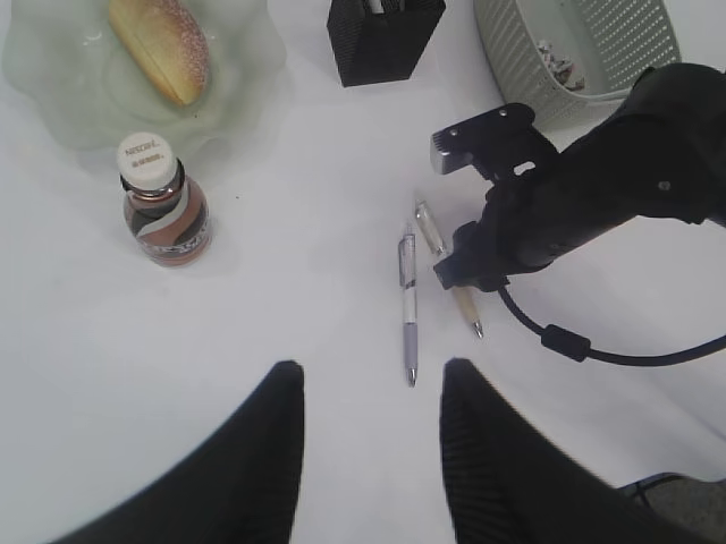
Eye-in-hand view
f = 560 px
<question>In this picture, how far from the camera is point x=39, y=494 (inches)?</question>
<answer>16.2 in</answer>
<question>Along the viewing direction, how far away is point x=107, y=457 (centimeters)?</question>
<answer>42.8 cm</answer>
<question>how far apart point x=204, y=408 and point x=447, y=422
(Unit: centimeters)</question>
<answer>38.0 cm</answer>
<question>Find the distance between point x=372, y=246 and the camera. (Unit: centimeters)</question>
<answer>51.6 cm</answer>
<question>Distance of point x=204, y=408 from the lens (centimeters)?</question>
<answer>45.1 cm</answer>
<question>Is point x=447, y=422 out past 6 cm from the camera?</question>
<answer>yes</answer>
